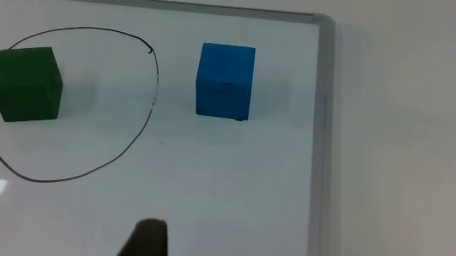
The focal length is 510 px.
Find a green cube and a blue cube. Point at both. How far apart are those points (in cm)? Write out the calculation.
Green cube: at (26, 82), depth: about 44.8 cm
Blue cube: at (224, 79), depth: about 43.9 cm
Gap across the image: about 17.2 cm
Depth gap = 44.8 - 43.9 = 0.9 cm
Total distance = sqrt(gap across the image^2 + depth gap^2) = sqrt(17.2^2 + 0.9^2) = 17.2 cm
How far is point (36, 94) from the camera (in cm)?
45.4
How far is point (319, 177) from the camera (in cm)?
43.1
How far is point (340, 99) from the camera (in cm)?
49.0
